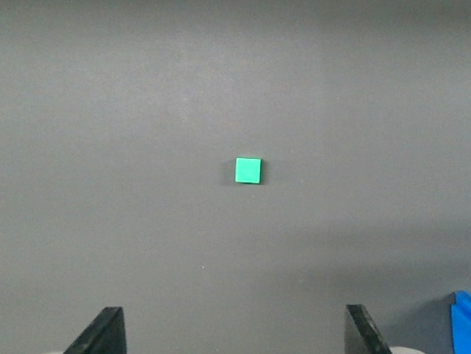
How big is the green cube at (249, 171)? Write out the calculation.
True span ≈ 3.6 cm
Edges: (235, 171), (260, 171)
Span in pixels = 260 - 235 = 25 px
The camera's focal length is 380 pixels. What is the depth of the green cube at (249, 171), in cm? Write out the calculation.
Distance from the camera = focal length · true span / span in pixels = 380 · 3.6 / 25 = 54.7 cm
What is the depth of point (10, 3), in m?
0.567
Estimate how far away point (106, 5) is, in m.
0.562
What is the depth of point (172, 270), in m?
0.616
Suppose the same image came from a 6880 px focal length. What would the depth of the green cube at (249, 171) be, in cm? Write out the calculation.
Distance from the camera = focal length · true span / span in pixels = 6880 · 3.6 / 25 = 990.7 cm
